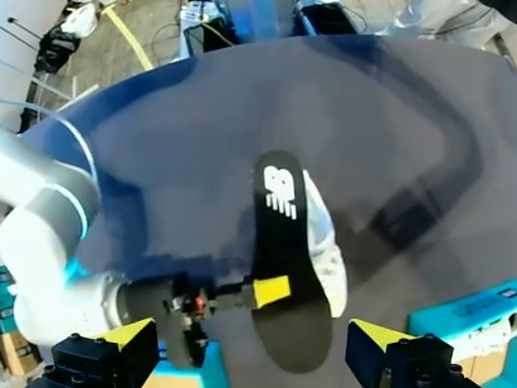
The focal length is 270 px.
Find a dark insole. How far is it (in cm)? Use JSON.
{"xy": [294, 326], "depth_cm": 27.9}
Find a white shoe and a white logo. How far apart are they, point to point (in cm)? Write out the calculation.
White shoe: pixel (325, 253), depth ≈ 36.7 cm
White logo: pixel (279, 185), depth ≈ 28.4 cm
Offset across the image ≈ 11.1 cm
Depth offset = 36.7 − 28.4 = 8.3 cm
Distance = √(offset across the image² + depth offset²) = √(11.1² + 8.3²) = 13.9 cm
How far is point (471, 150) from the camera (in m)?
0.451
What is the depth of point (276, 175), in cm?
28.6
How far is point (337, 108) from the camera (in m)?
0.491
